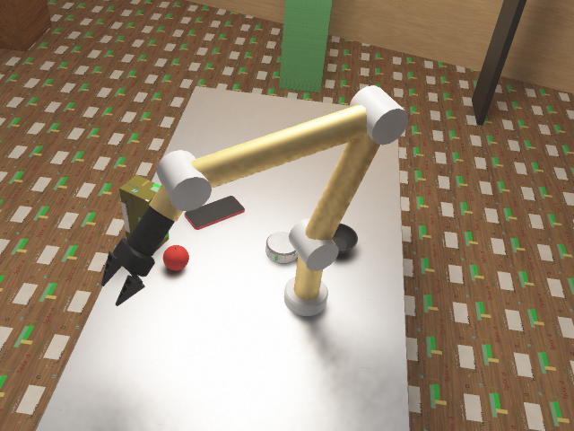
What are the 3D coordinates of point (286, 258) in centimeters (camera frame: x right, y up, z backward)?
(-0.1, -10.4, -145.8)

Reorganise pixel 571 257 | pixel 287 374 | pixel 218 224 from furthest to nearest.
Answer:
pixel 571 257
pixel 218 224
pixel 287 374

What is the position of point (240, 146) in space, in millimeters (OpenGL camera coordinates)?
(-83, 124, -1078)

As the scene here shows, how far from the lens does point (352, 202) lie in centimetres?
166.9

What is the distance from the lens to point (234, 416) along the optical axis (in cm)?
116.1

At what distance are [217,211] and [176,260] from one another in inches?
9.34

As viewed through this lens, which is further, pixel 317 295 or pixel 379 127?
pixel 317 295

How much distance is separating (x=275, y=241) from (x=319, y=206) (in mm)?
301

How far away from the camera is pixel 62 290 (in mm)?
2225

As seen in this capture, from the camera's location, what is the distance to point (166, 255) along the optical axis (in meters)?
1.40

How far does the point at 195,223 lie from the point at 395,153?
0.69 meters

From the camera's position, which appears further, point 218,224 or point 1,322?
point 1,322

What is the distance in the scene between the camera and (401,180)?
2.88 metres

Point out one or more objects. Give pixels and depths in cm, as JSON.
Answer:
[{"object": "phone", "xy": [214, 212], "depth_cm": 158.3}, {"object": "can", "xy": [280, 248], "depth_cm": 146.4}]

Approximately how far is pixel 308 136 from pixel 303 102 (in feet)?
3.29

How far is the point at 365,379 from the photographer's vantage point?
1.25 m

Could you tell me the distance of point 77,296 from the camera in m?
2.21

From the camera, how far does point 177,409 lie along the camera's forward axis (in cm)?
116.3
